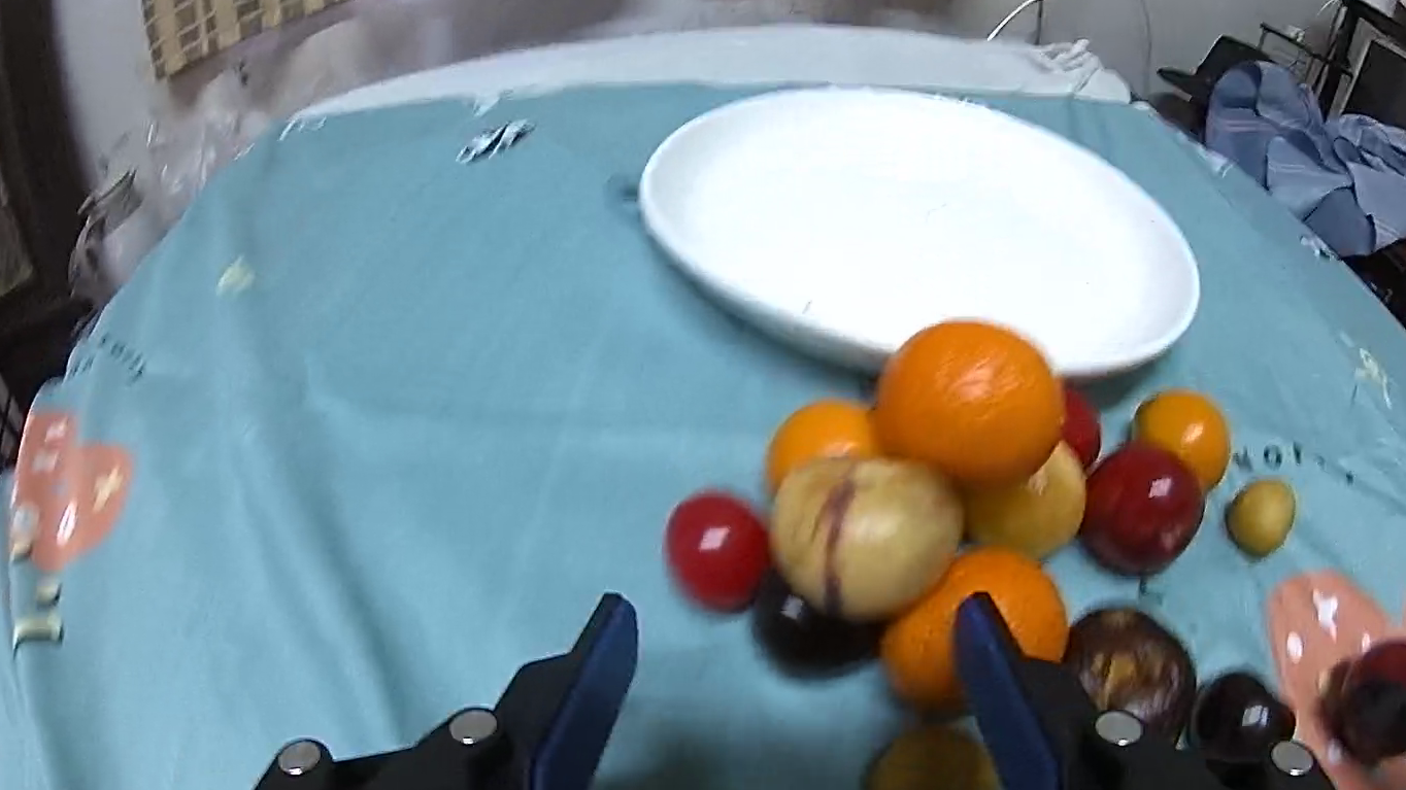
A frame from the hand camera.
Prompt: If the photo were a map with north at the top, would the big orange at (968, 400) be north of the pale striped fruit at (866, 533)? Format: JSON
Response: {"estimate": "yes"}

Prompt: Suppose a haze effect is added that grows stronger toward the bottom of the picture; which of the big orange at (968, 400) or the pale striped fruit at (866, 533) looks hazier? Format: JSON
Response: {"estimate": "the pale striped fruit"}

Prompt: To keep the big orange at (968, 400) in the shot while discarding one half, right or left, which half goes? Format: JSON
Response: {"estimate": "left"}

